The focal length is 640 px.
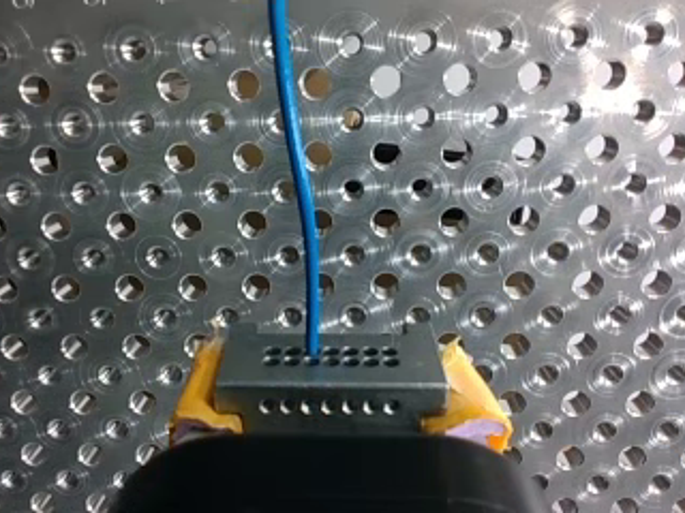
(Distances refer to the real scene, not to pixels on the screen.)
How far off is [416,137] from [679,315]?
97mm

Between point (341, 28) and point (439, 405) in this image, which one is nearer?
point (439, 405)

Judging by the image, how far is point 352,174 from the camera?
18.9 centimetres

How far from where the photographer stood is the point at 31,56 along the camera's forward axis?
18.1 centimetres

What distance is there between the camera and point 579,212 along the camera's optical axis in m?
0.191

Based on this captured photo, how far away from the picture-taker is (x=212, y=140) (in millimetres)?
187

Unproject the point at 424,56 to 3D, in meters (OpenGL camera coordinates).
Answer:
(0.023, 0.055, -0.179)

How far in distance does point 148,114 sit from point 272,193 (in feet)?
0.138

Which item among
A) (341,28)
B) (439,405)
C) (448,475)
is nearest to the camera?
(448,475)

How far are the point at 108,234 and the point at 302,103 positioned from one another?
0.234 feet

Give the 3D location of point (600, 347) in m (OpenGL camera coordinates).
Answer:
(0.080, -0.028, -0.203)

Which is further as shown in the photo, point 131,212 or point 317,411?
point 131,212

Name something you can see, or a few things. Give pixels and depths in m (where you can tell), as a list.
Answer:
- grey rectangular connector (330,368): 0.115 m
- blue cable (298,182)

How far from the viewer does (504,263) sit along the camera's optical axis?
0.196 metres

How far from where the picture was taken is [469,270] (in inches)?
7.74

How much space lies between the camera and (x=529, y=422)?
0.210 metres

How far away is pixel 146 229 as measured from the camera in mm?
194

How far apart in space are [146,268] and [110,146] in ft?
0.124
